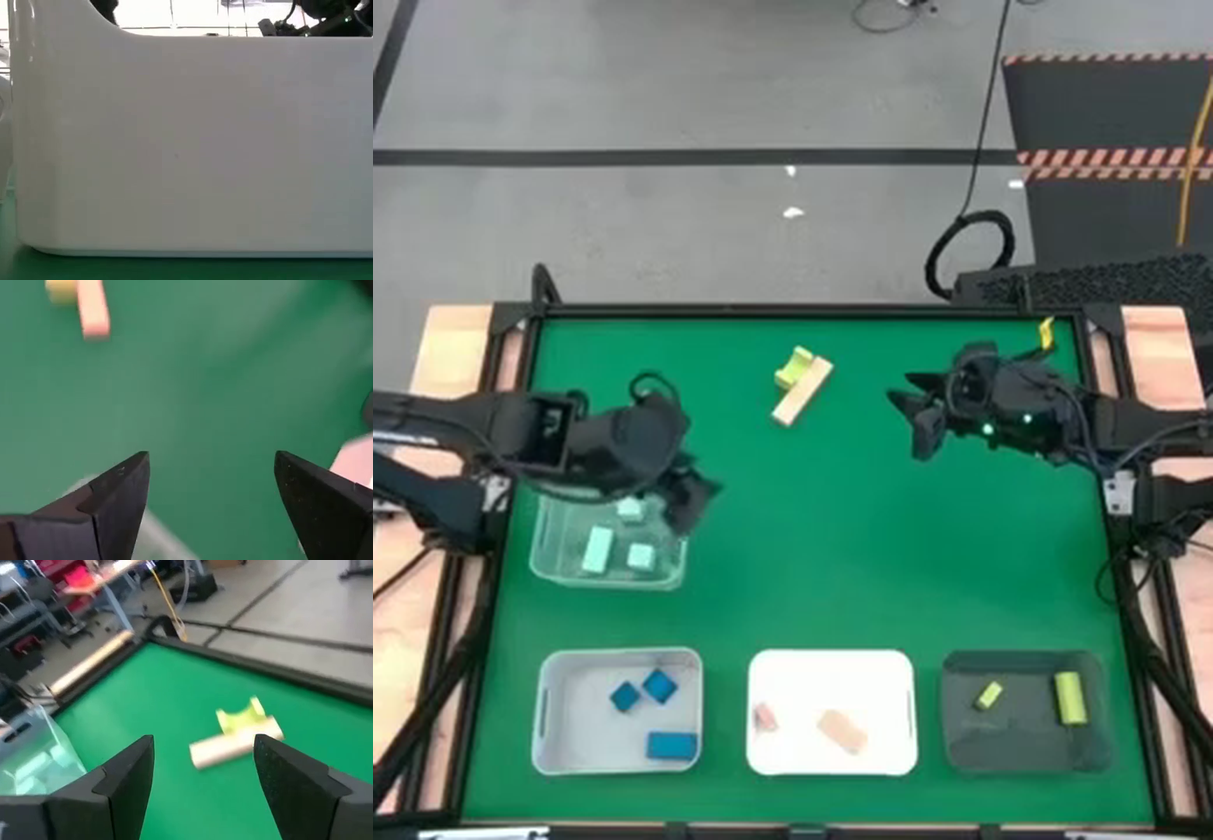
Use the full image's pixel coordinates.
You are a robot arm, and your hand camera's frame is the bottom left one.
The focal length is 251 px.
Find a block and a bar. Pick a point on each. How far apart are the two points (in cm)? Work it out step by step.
Block: at (245, 716), depth ~ 35.1 cm
Bar: at (235, 746), depth ~ 32.5 cm
Gap across the image ~ 4.4 cm
Depth gap = 35.1 - 32.5 = 2.6 cm
Distance = sqrt(gap across the image**2 + depth gap**2) = sqrt(4.4**2 + 2.6**2) = 5.1 cm
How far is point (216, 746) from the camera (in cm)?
33.6
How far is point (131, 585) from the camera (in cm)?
327.6
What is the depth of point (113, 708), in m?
0.524
